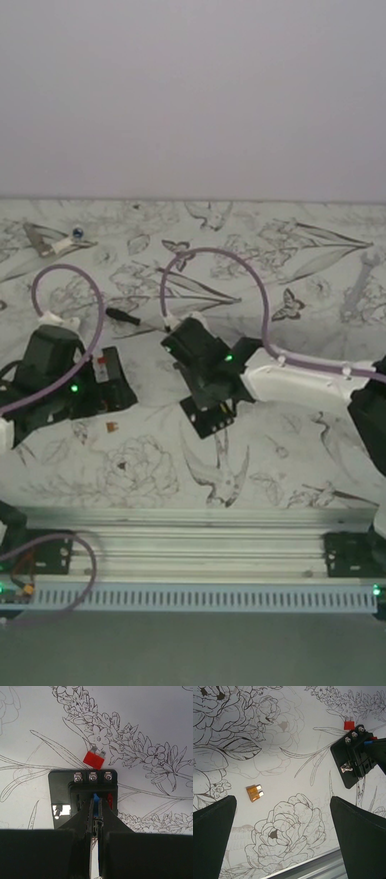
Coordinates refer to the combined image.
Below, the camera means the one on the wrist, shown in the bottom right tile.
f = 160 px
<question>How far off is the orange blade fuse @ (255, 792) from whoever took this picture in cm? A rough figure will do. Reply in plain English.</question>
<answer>From where the picture was taken, the orange blade fuse @ (255, 792) is about 21 cm away.</answer>
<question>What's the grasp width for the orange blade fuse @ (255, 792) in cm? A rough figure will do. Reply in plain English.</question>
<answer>To grasp the orange blade fuse @ (255, 792), the gripper must open about 2 cm.</answer>
